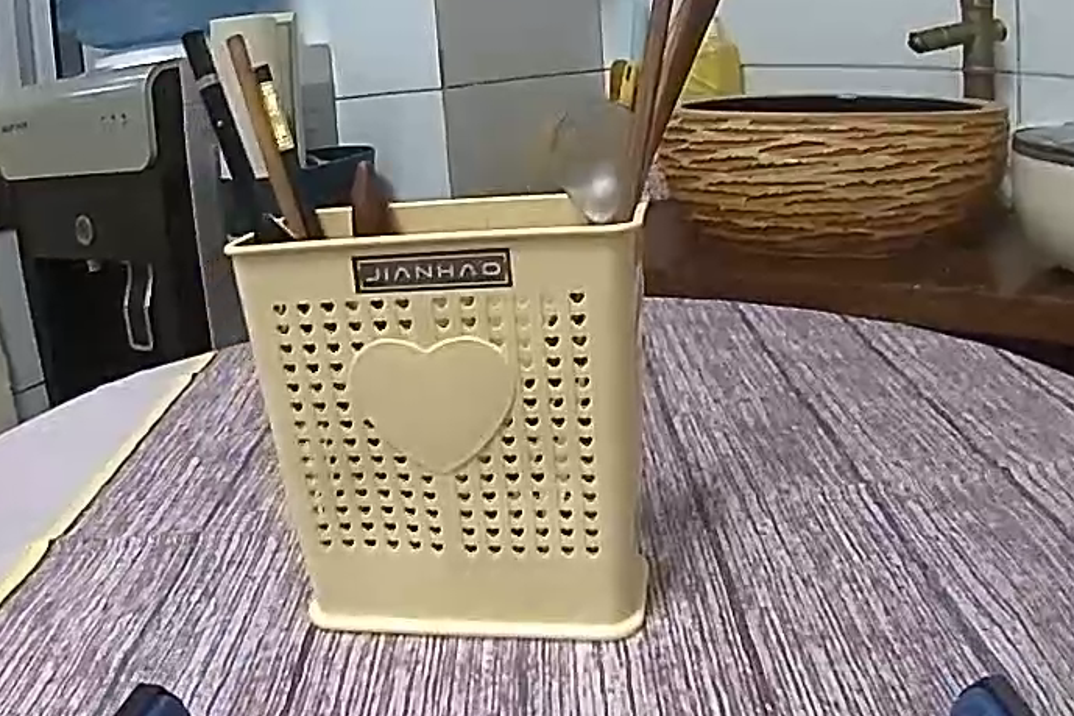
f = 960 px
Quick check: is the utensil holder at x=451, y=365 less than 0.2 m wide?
Yes.
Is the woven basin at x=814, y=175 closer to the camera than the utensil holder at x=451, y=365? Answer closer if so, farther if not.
Farther.
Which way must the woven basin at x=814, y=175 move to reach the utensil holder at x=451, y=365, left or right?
Left.
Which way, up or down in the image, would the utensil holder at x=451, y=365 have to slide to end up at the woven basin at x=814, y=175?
Up.
